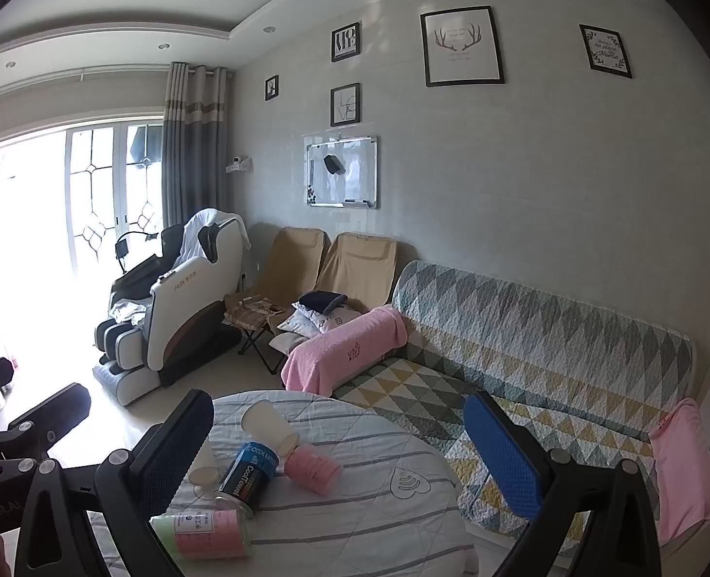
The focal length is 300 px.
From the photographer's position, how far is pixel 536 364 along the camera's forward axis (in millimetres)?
1063

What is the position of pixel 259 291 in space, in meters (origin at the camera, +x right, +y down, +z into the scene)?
(-0.732, 0.018, 2.229)

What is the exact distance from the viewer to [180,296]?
160.8 cm

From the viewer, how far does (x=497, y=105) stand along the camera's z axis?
3.715ft

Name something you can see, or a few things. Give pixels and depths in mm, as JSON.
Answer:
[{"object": "pink-and-green can", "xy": [204, 532], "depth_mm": 228}, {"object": "patterned sofa", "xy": [537, 340], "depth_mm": 1080}, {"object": "striped cloth", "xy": [391, 525], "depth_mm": 316}, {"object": "blue can", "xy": [247, 476], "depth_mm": 333}, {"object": "small pink cup", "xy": [314, 468], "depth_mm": 365}]

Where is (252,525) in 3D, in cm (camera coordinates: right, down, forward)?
(-13.7, 32.6, 30.2)

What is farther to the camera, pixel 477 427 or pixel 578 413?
pixel 578 413

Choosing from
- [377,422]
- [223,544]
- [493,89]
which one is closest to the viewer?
[223,544]

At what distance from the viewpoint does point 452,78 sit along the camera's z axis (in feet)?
4.00

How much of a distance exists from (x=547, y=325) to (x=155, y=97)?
3.29 metres

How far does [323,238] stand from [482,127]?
124.6 centimetres

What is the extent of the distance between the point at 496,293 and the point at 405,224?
637 mm

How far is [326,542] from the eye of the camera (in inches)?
11.35

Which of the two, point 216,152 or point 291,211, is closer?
point 291,211

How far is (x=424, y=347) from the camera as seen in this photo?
1.39 meters

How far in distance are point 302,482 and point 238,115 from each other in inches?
116.79

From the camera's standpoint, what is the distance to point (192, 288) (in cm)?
170.1

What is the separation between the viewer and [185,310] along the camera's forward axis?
166.5 cm
